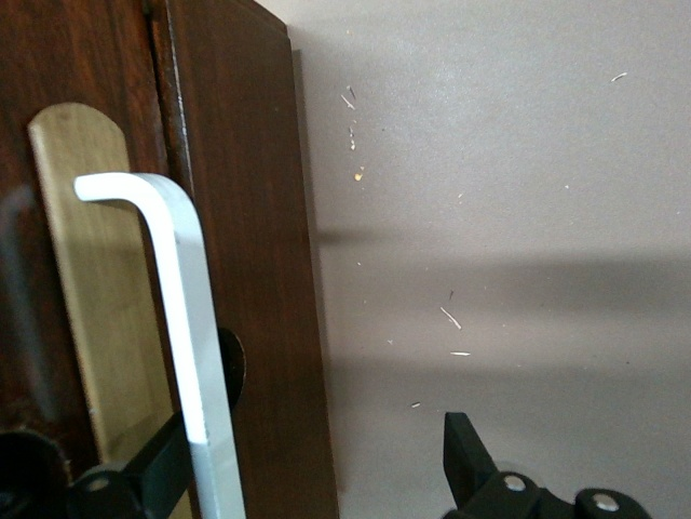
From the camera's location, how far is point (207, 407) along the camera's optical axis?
0.125 meters

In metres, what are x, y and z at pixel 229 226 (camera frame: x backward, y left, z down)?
(-0.184, 0.052, -0.017)

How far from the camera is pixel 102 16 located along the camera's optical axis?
131 millimetres

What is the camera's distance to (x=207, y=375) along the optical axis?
0.125 m

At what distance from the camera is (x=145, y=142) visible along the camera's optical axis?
0.479 ft

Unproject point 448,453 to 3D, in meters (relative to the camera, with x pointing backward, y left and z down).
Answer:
(-0.141, -0.034, 0.064)

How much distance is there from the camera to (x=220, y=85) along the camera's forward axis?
18.0cm

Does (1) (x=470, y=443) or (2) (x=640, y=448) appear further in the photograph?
(2) (x=640, y=448)

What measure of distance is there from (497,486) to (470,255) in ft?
0.506

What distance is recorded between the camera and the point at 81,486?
0.104 meters

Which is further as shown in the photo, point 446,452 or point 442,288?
point 442,288

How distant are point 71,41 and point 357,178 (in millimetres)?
158

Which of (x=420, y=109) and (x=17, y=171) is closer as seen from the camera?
(x=17, y=171)

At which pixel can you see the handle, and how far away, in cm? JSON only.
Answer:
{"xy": [178, 324], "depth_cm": 11.9}

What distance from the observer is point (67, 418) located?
0.118m

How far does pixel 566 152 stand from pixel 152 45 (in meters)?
0.195

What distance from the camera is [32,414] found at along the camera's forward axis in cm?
11.0
